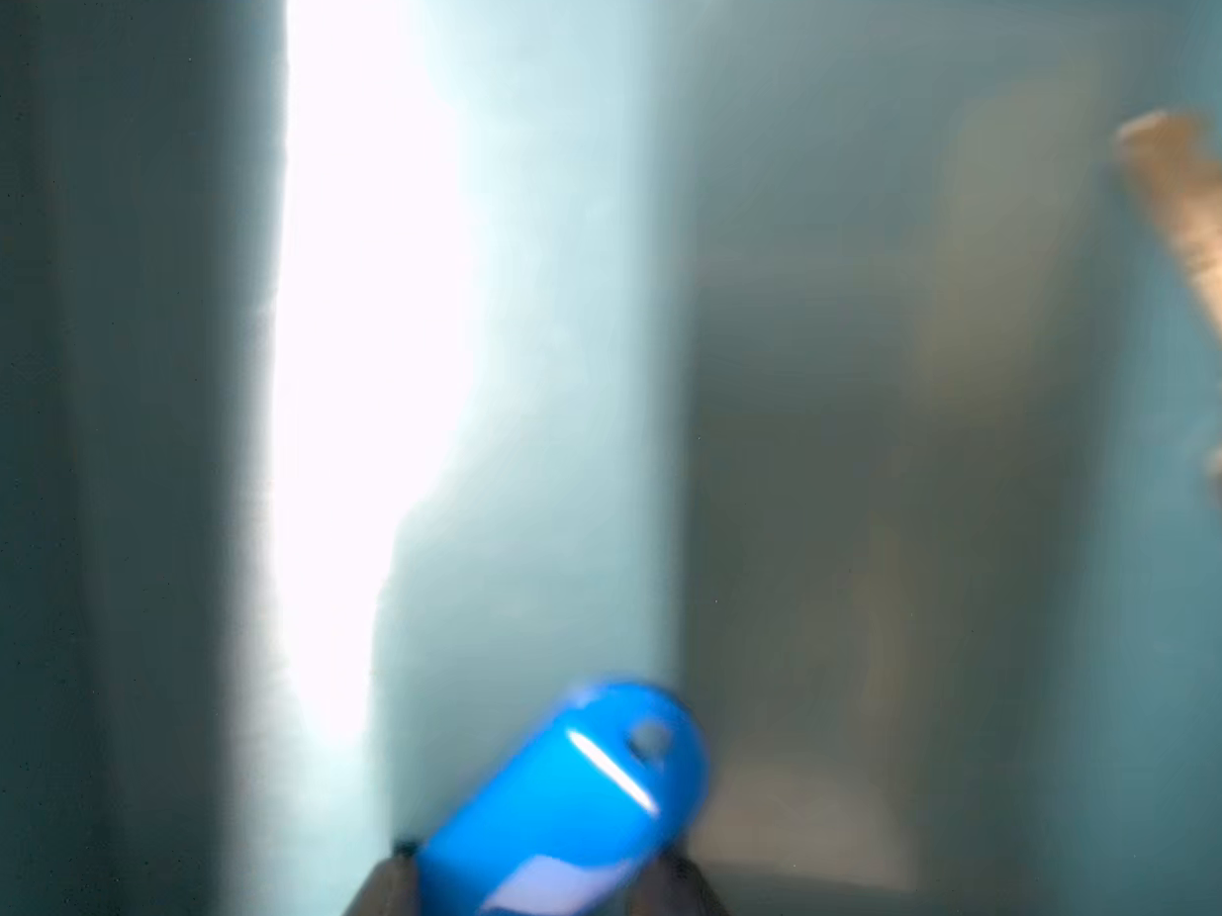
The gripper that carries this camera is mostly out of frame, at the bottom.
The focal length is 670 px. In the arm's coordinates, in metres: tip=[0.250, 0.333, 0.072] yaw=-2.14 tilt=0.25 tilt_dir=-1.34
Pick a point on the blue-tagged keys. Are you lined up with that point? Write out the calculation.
Blue-tagged keys: pixel (557, 811)
Going straight down, the gripper lands at: (534, 887)
Error right in the image ≈ 0.001 m
Error up in the image ≈ 0.019 m
Image right, in the arm's axes = (cos(yaw), sin(yaw)) = (cos(-2.14), sin(-2.14)) = (-0.539, -0.842)
Image up, in the arm's axes = (-sin(yaw), cos(yaw)) = (0.842, -0.539)
Move = error right × image right + error up × image up = 0.001 × (-0.539, -0.842) + 0.019 × (0.842, -0.539) = (0.015, -0.011) m
Target = tip + move = (0.250, 0.333) + (0.015, -0.011) = (0.265, 0.322) m
Length of the move = √(0.015² + (-0.011)²) = 0.019 m
Lined up (within 0.02 m)? 0.019 < 0.02, so yes
